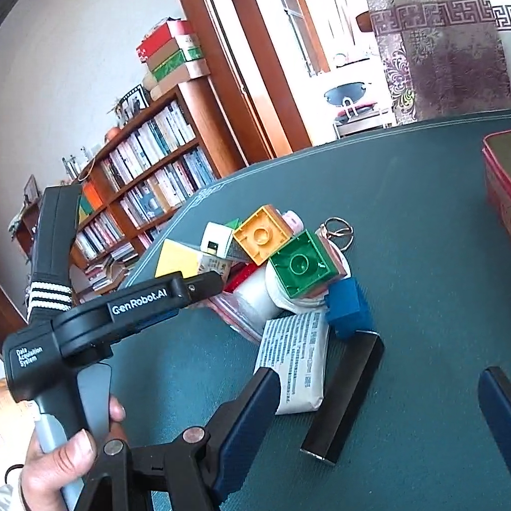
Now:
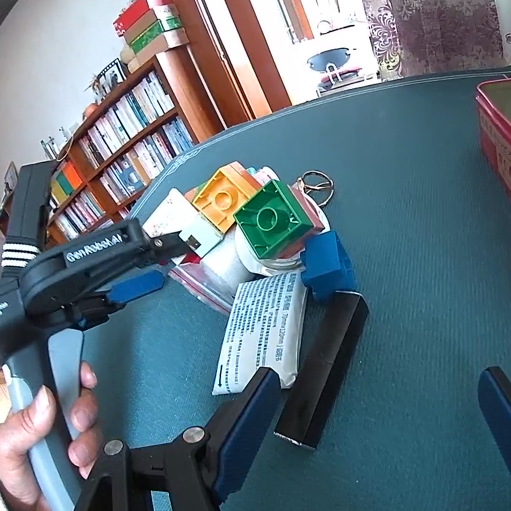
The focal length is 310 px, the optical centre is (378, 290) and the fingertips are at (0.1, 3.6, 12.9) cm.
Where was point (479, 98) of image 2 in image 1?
[484, 150]
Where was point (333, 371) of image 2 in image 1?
[353, 398]
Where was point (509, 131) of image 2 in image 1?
[508, 185]
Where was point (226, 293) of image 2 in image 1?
[257, 324]
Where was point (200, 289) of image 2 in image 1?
[233, 318]
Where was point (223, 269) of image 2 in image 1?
[254, 300]
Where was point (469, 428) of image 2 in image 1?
[469, 448]
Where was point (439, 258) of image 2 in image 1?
[447, 301]
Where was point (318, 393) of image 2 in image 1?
[340, 416]
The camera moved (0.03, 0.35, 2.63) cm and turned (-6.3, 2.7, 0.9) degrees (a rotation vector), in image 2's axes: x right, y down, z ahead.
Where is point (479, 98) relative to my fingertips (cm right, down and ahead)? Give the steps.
In image 1: (484, 150)
Lens distortion: too large to triangulate
Depth by eye ≈ 19.7 cm
Right of the camera ≈ 7.7 cm
Down from the camera ≈ -14.8 cm
Offset = (right, down, depth) - fingertips = (7.7, -14.8, 19.7) - (0.1, 3.6, 12.9) = (7.6, -18.4, 6.8) cm
If I closed now, would that point be between the fingertips? no
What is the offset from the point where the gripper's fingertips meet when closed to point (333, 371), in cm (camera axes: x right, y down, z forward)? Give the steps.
In image 1: (353, 398)
Lens distortion: small
With the camera's turn undone = (353, 398) rotated by (6.3, -2.7, -0.9) degrees = (341, 362)
Parallax in y = 362 - 371 = -9 px, too small to triangulate
Depth by eye ≈ 14.5 cm
Right of the camera = (x - centre x) * depth / focal length = (333 - 378) * 14.5 / 310 = -2.1 cm
Down from the camera = (y - centre y) * depth / focal length = (371 - 290) * 14.5 / 310 = 3.8 cm
Offset = (right, down, depth) - fingertips = (-2.1, 3.8, 14.5) - (0.1, 3.6, 12.9) = (-2.2, 0.2, 1.6) cm
If I closed now, would that point be between the fingertips? maybe
